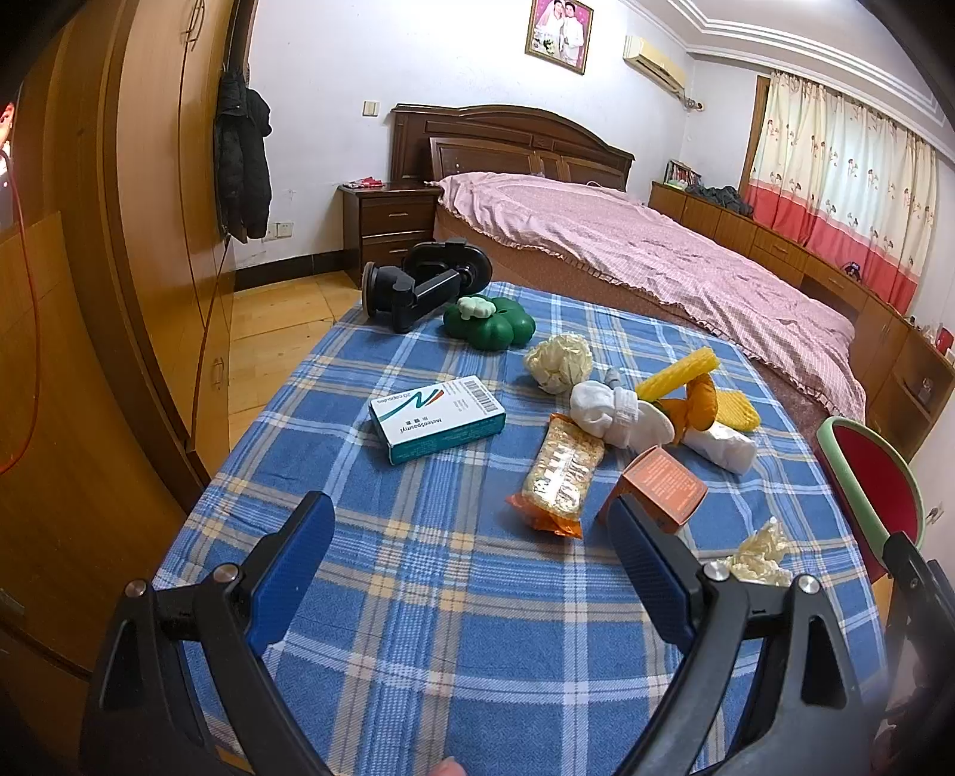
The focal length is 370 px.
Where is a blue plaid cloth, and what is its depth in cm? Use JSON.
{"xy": [492, 642], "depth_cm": 15.4}
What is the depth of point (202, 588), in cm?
5.6
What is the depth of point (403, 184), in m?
1.680
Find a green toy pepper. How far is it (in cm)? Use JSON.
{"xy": [508, 327], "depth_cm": 36.1}
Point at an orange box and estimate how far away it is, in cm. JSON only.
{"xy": [658, 480], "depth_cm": 19.3}
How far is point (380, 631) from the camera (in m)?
0.152
